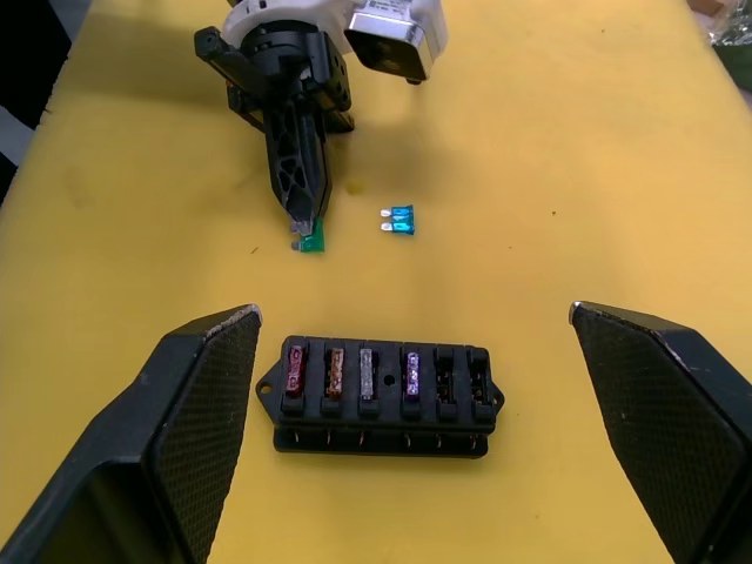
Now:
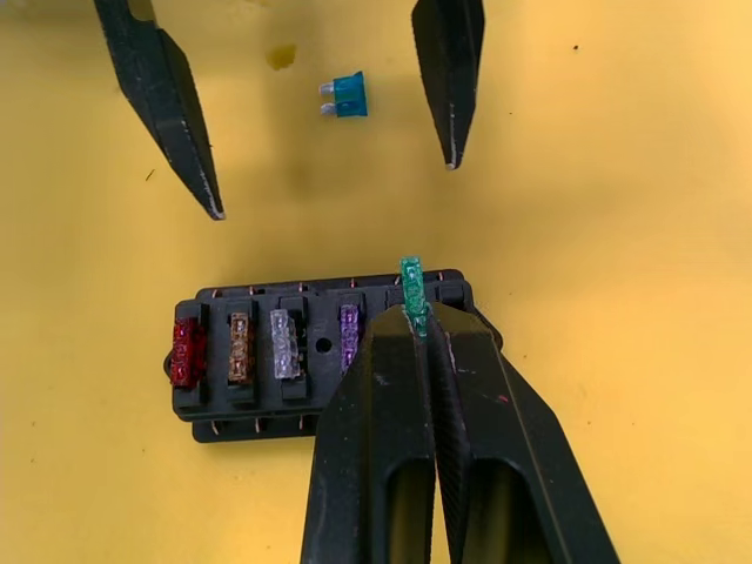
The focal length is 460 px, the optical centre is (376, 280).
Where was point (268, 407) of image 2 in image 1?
[347, 418]
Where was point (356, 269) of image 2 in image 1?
[403, 335]
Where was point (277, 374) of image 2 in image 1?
[363, 392]
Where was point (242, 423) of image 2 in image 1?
[313, 435]
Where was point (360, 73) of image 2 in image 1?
[411, 205]
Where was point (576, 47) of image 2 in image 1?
[554, 212]
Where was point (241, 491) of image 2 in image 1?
[305, 494]
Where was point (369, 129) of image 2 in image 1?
[415, 243]
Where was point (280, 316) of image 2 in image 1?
[366, 353]
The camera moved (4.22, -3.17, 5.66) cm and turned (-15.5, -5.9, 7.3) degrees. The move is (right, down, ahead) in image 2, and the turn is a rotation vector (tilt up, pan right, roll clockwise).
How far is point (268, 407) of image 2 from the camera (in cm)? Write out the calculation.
Same point in image 1: (347, 418)
Lens distortion: small
Corrected for the turn = (347, 418) rotated by (15.5, 5.9, -7.3) degrees = (404, 289)
Parallax in x = 404 - 268 = 136 px
Pixels from centre = 404 - 376 = 28 px
Depth = (focal length × move right - pixels from centre × move ahead) / parallax = (460 × 4.22 - 28 × 5.66) / 136 = (1941.2 - 158.48) / 136 = 1782.72 / 136 = 13.1 cm
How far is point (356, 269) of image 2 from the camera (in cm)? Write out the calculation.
Same point in image 1: (403, 335)
Lens distortion: small
Corrected for the turn = (403, 335) rotated by (15.5, 5.9, -7.3) degrees = (450, 203)
Parallax in x = 450 - 356 = 94 px
Pixels from centre = 450 - 376 = 74 px
Depth = (focal length × move right - pixels from centre × move ahead) / parallax = (460 × 4.22 - 74 × 5.66) / 94 = (1941.2 - 418.84) / 94 = 1522.36 / 94 = 16.2 cm
